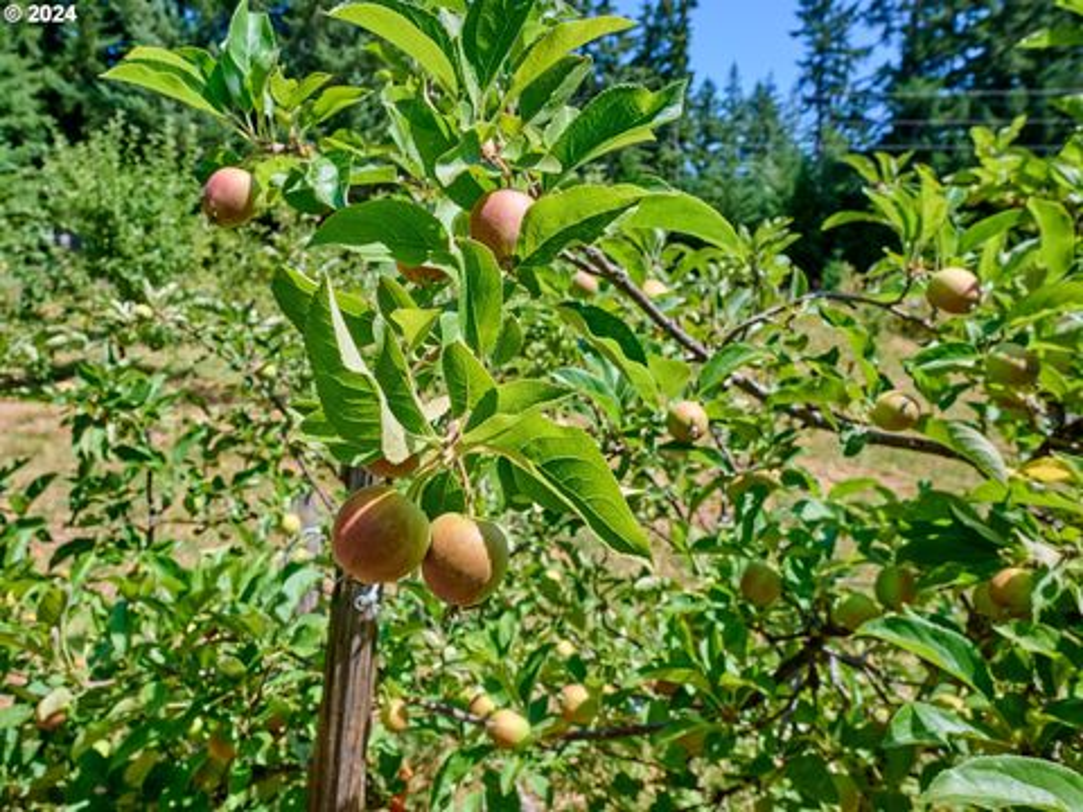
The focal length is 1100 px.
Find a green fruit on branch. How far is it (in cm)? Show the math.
Position in the image: (380, 535)
Opposite edges: (337, 560), (423, 513)
Size in pixels = √((423 - 337)² + (560 - 513)²) = 98 px
True size ≈ 5.0 cm
Distance = focal length · true size / size in pixels = 1100 · 5.0 / 98 = 56.1 cm
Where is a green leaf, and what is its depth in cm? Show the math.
Position in the image: (565, 472)
Opposite edges: (490, 418), (648, 542)
Size in pixels = √((648 - 490)² + (542 - 418)²) = 201 px
True size ≈ 9.8 cm
Distance = focal length · true size / size in pixels = 1100 · 9.8 / 201 = 53.6 cm
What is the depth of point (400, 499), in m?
0.570
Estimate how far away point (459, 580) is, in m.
0.576
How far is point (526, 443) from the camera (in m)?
0.541
